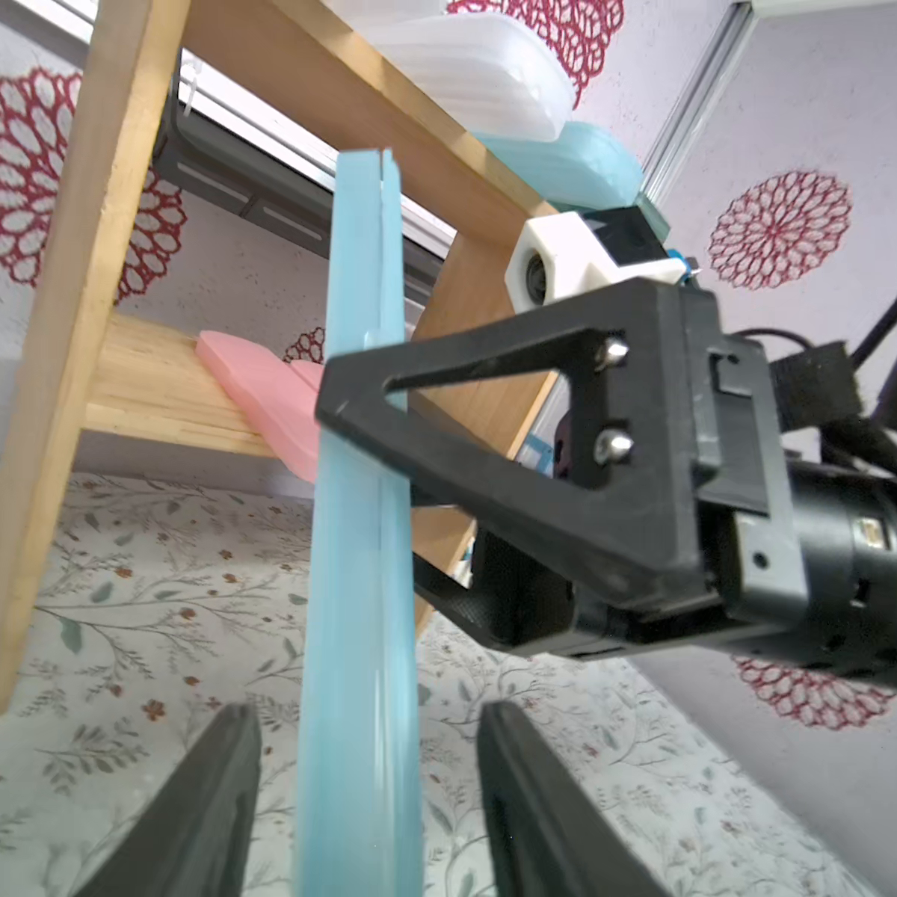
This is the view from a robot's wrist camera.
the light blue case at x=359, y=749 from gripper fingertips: 0.7 cm
